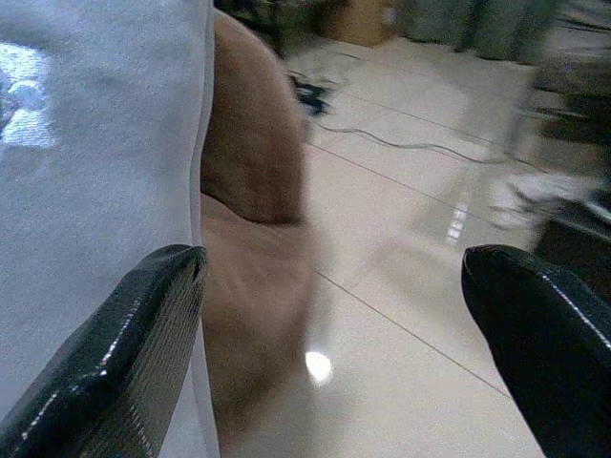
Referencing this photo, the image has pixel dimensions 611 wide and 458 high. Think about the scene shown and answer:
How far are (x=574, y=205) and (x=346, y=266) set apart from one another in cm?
53.2

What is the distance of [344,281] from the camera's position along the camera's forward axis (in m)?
1.01

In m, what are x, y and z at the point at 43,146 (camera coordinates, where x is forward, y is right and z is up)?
(0.140, -0.095, 0.028)

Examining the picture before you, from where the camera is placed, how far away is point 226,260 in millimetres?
602

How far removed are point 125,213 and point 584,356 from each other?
136 millimetres

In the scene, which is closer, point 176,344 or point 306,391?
point 176,344

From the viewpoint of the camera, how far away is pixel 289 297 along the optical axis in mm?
612

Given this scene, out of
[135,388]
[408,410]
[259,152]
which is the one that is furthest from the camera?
[408,410]

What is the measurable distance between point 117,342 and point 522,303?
0.07 m

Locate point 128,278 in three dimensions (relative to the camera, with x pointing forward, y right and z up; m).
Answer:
(0.077, -0.035, -0.011)

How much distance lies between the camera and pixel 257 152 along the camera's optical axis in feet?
1.99

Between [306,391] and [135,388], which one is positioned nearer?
[135,388]

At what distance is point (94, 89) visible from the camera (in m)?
0.15

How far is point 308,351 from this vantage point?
2.901ft

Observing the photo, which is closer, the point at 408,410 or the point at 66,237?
the point at 66,237

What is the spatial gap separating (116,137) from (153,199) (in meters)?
0.03

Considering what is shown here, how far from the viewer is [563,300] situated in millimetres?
68

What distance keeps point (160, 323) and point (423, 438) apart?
825 mm

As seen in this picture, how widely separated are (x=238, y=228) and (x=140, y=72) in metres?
0.52

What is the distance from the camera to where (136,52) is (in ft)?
0.52

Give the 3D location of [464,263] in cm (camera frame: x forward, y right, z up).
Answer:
(10.2, 4.2, -1.0)

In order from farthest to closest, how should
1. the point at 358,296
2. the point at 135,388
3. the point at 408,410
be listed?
the point at 358,296
the point at 408,410
the point at 135,388

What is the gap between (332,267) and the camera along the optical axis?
41.16 inches
